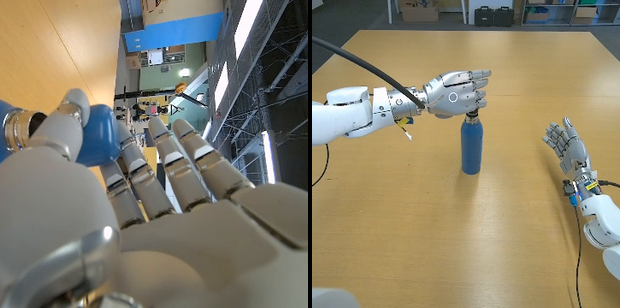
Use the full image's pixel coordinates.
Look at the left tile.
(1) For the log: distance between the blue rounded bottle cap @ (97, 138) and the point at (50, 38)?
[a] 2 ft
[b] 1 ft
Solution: [a]
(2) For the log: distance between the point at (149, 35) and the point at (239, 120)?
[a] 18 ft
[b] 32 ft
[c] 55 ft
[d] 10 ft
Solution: [d]
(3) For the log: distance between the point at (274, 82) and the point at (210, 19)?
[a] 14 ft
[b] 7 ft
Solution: [b]
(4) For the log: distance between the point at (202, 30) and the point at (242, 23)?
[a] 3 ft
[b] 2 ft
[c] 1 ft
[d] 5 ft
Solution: [d]
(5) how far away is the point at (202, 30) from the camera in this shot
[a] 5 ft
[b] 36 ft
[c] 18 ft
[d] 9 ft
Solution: [c]
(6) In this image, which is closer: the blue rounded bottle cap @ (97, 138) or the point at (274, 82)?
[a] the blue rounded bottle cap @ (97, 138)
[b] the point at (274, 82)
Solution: [a]
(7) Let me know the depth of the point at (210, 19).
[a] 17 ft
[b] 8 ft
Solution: [a]
